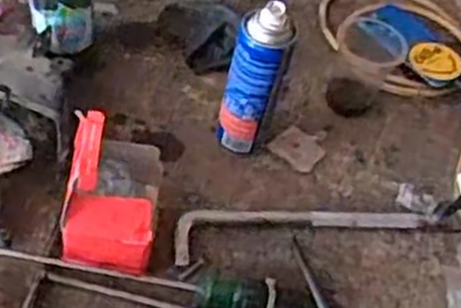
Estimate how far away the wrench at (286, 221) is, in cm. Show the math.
Edges: (174, 258), (430, 215)
True size across the view ≈ 25.0 cm
Size in the image = √((430 − 174)² + (258 − 215)²) = 260 px
Focal length ≈ 790 px
Distance = focal length × true size ÷ size in the image = 790 × 25.0 ÷ 260 = 76.0 cm
